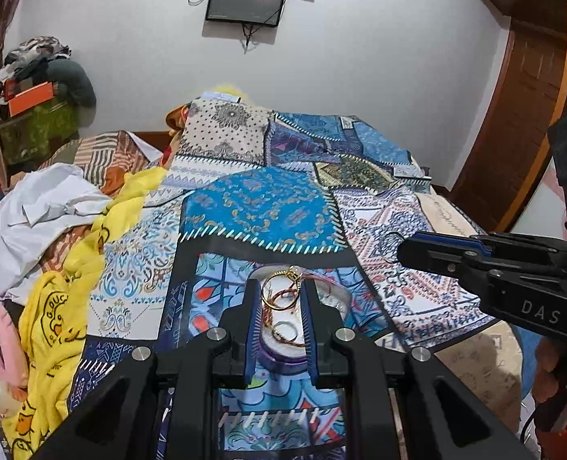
Q1. Which is the more distant of the surface at (168, 121) and the small round jewelry dish?
A1. That's the surface at (168, 121).

